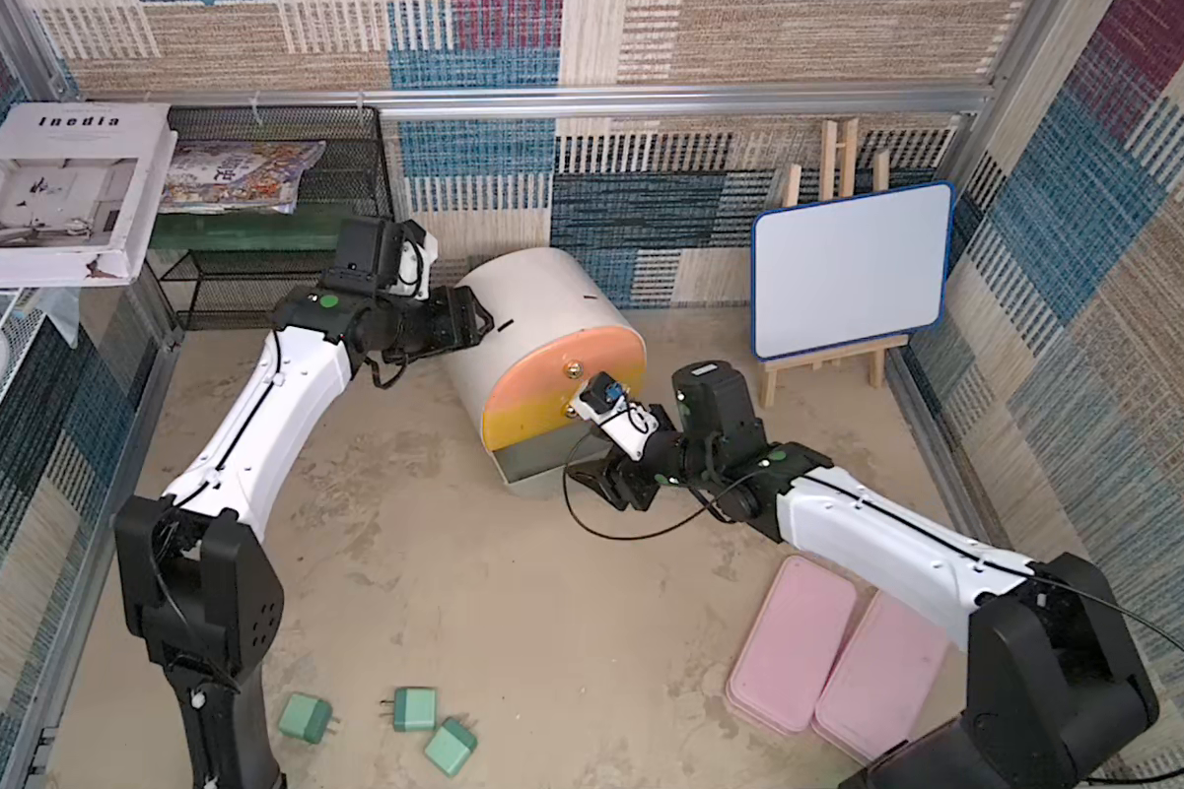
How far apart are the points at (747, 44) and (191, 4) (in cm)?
66.7
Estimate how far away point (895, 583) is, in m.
0.535
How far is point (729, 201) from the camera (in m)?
1.118
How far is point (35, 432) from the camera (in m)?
0.922
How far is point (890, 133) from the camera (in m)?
1.026
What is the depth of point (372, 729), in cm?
83.2
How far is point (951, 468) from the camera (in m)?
1.094
